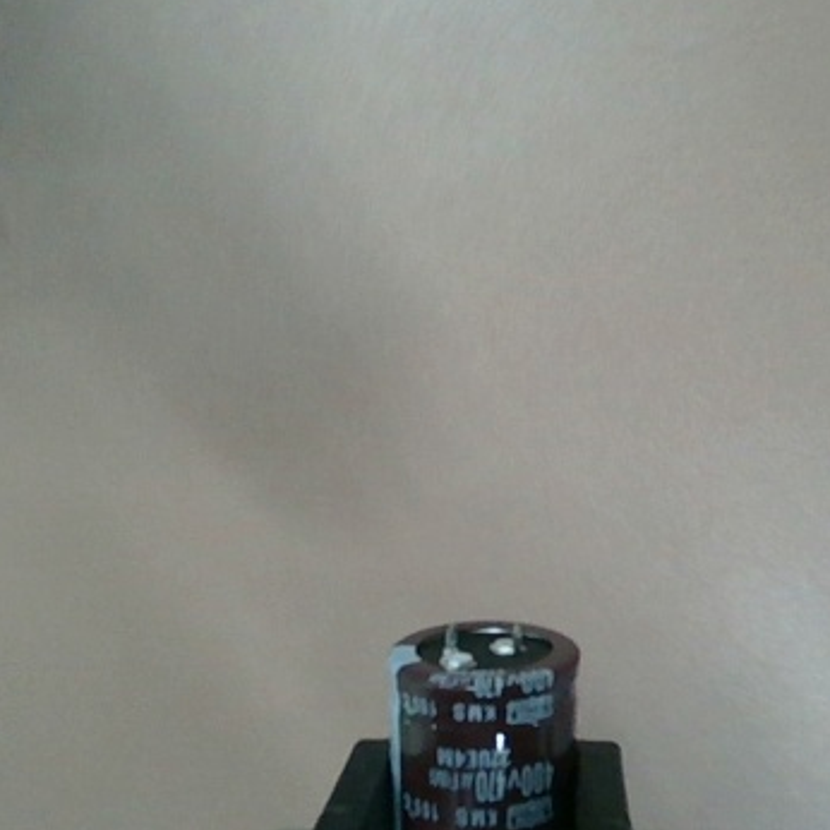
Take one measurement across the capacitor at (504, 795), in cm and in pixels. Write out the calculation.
Actual size ≈ 2.7 cm
Opposite edges: (397, 795), (574, 795)
Apparent size = 574 - 397 = 177 px
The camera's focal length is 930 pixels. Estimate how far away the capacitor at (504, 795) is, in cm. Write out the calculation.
Distance from the camera = focal length · actual size / apparent size = 930 · 2.7 / 177 = 14.2 cm
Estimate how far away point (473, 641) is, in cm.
14.8
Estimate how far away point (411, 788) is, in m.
0.14
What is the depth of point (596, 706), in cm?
27.5
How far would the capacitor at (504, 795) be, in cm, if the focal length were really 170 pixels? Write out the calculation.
Distance from the camera = focal length · actual size / apparent size = 170 · 2.7 / 177 = 2.6 cm
